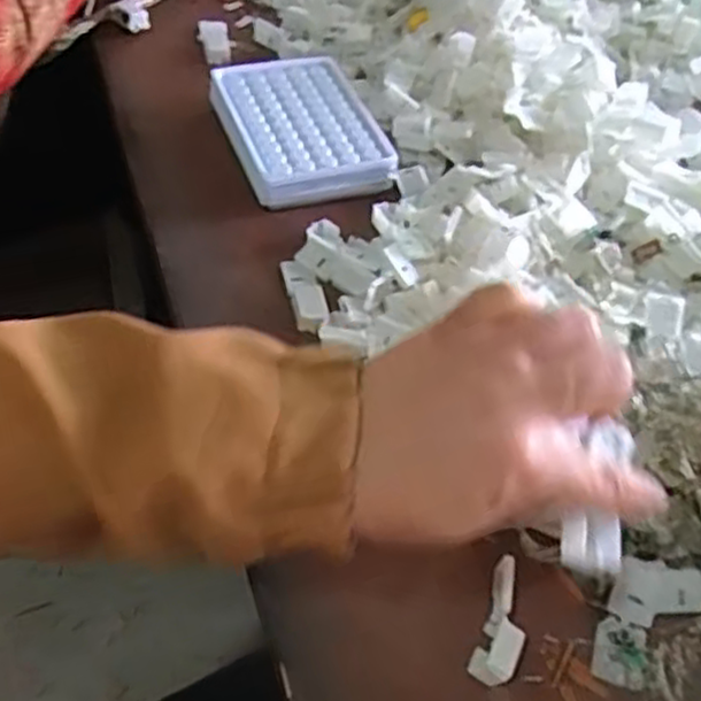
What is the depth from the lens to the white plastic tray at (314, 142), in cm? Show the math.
Opposite edges: (211, 70), (393, 184)
True size across the line of sight ≈ 15.2 cm
Size in the image = √((393 − 211)² + (184 − 70)²) = 215 px
Focal length ≈ 830 px
Depth = focal length × true size / size in the image = 830 × 15.2 / 215 = 58.7 cm
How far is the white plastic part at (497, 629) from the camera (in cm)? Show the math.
Opposite edges: (514, 557), (479, 682)
True size across the line of sight ≈ 5.8 cm
Size in the image = √((514 − 479)² + (682 − 557)²) = 130 px
Depth = focal length × true size / size in the image = 830 × 5.8 / 130 = 37.0 cm
